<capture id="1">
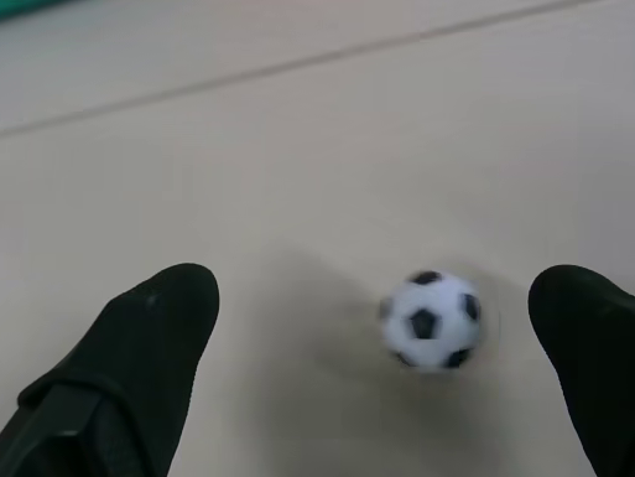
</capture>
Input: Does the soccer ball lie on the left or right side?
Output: right
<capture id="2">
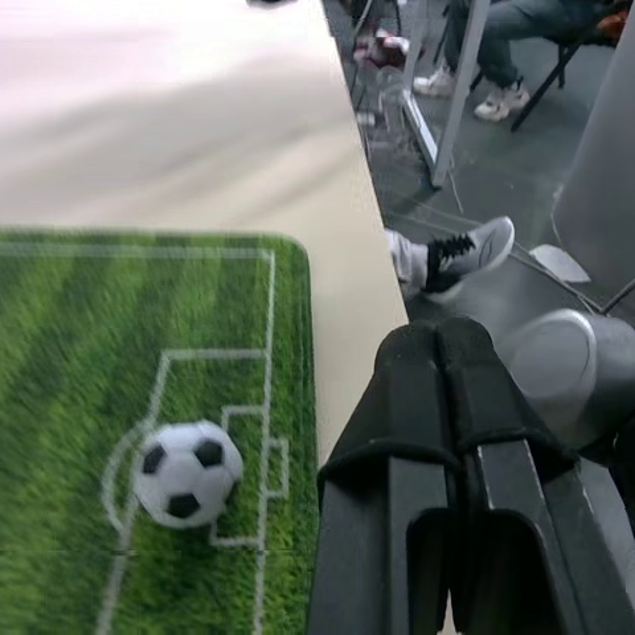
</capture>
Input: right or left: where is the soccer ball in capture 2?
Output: left
